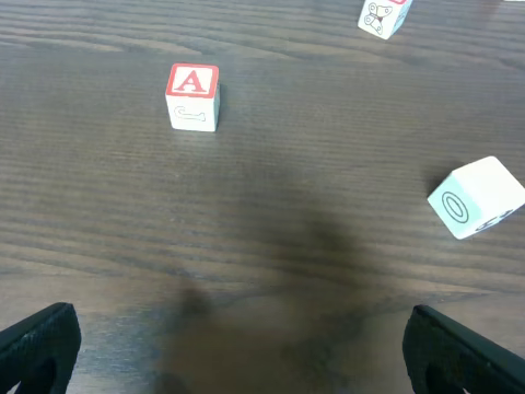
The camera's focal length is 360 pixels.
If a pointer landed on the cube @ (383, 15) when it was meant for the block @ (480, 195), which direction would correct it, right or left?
Right.
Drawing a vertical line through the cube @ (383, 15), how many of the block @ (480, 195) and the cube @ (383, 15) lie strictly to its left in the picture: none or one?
None.
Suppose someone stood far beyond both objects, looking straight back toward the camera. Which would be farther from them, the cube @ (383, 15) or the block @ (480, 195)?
The block.
